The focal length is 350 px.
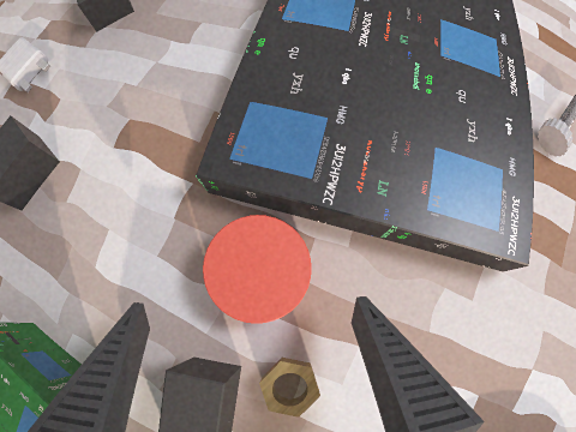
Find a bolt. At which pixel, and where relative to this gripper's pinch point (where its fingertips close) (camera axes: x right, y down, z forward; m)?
(557, 131), offset (0.187, -0.093, 0.036)

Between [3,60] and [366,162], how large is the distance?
307mm

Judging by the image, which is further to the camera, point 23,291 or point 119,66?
point 119,66

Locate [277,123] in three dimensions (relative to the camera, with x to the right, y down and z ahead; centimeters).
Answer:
(-0.5, -4.6, 16.8)

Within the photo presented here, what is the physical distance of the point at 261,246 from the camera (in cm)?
15.5

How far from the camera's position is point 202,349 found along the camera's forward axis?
168mm

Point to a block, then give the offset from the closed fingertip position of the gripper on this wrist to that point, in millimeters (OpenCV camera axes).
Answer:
[15,165], offset (-151, -72, 30)

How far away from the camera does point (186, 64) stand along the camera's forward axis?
21.3 centimetres

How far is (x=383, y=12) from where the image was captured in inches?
7.36

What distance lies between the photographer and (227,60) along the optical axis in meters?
0.213

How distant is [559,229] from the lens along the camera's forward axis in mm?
178

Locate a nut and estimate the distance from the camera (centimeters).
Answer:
(289,403), 15.2 centimeters

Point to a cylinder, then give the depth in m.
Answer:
[257, 269], 0.152 m

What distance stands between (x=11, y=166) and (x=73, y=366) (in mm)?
126

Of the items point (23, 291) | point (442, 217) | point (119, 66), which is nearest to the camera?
point (442, 217)

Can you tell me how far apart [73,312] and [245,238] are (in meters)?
0.118

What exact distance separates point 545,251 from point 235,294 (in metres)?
0.184

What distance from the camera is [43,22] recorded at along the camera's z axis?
24.0 cm

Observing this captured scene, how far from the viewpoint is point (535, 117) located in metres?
0.197

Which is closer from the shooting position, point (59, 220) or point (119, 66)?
point (59, 220)

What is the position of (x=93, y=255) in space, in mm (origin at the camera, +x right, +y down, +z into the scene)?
(-114, 23, 182)

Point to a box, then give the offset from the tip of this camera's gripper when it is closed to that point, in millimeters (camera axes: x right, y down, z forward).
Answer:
[199, 396], offset (-19, 32, -12)
